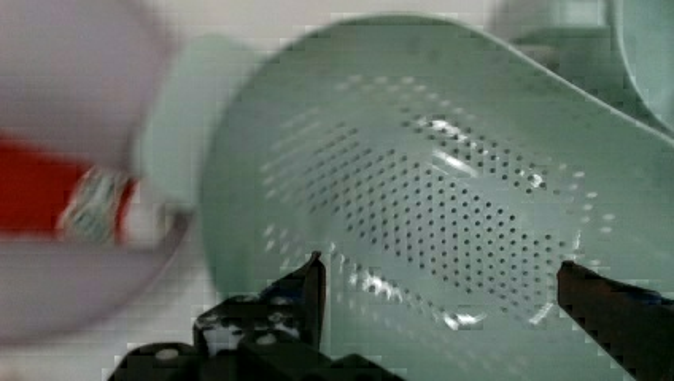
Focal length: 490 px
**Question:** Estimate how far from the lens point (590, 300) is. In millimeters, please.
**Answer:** 149 millimeters

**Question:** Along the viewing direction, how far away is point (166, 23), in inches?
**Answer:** 12.3 inches

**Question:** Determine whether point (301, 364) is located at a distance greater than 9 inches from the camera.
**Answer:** no

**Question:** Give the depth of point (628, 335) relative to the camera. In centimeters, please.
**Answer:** 13.1 centimeters

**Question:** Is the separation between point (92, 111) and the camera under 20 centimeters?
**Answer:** no

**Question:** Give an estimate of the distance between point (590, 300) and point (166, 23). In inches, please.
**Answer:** 11.2 inches

